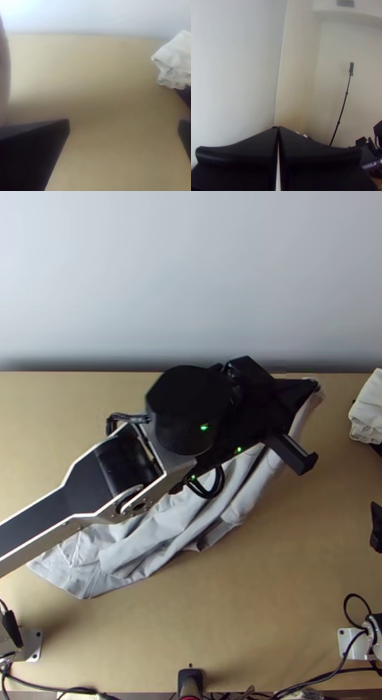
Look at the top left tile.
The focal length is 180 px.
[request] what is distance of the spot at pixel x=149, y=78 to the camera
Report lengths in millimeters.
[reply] 455mm.
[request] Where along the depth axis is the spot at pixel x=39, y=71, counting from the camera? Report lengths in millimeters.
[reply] 514mm.
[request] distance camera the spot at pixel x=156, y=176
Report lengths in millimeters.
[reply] 300mm.
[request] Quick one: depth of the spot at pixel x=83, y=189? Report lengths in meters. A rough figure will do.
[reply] 0.30m.
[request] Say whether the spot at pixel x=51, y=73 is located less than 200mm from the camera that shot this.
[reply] No.
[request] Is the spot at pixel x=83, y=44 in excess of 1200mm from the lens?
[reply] No.
